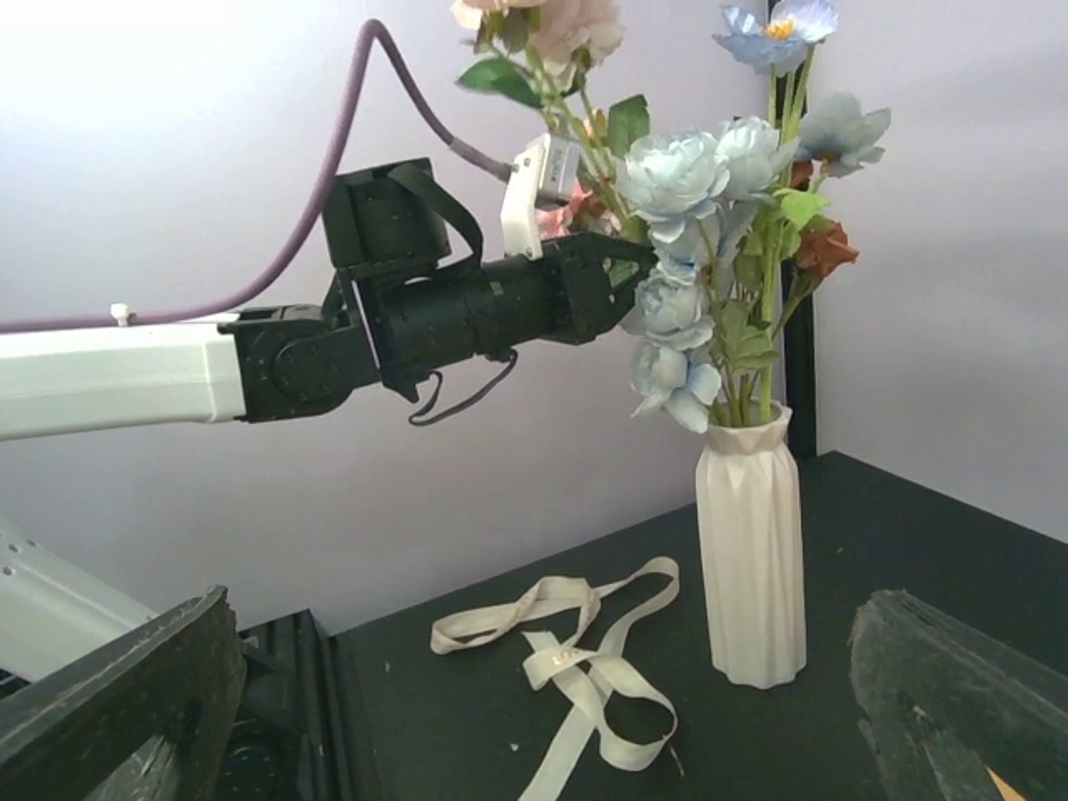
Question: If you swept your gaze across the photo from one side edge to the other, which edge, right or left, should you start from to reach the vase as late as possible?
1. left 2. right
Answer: 1

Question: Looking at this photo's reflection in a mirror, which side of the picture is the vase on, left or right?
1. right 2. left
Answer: 2

